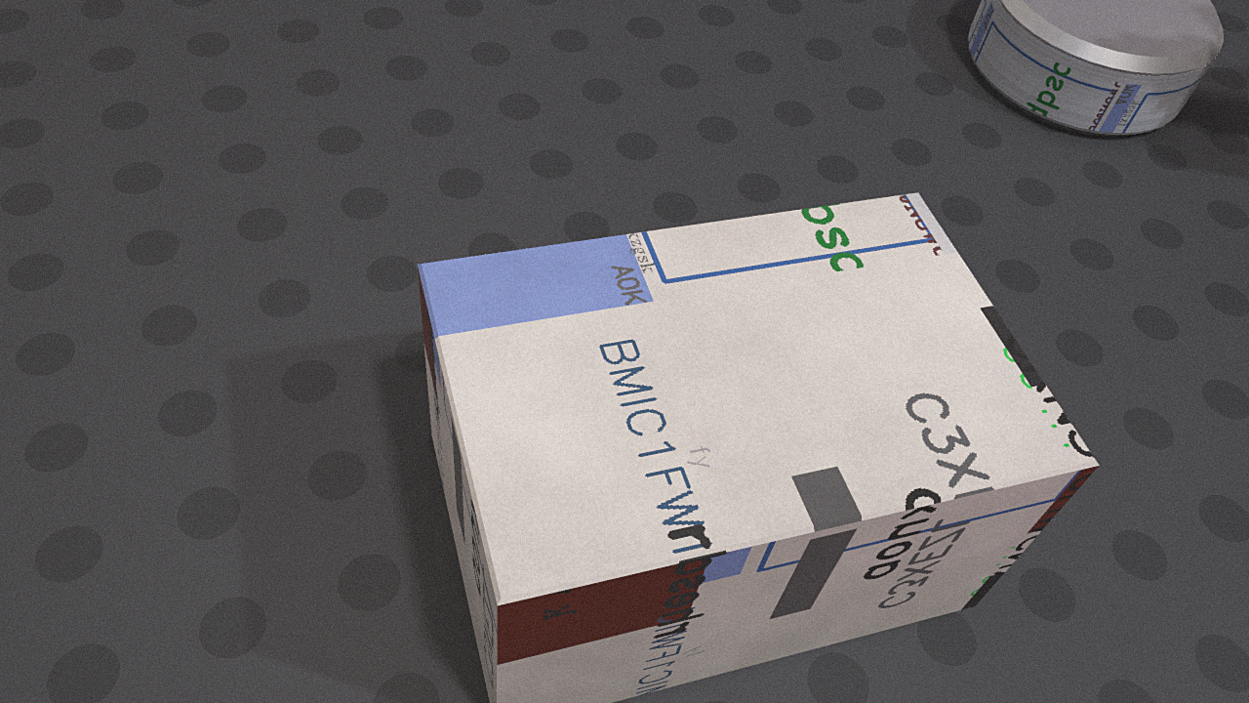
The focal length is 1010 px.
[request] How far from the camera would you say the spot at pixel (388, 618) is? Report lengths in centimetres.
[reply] approx. 23 cm
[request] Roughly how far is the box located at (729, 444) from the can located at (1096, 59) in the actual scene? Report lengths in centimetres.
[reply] approx. 24 cm
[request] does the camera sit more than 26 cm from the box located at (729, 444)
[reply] no
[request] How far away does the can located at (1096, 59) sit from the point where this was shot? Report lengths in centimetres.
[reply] approx. 35 cm
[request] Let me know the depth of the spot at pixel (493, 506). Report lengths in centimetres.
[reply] approx. 18 cm
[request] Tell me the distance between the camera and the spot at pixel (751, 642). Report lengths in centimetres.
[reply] approx. 22 cm
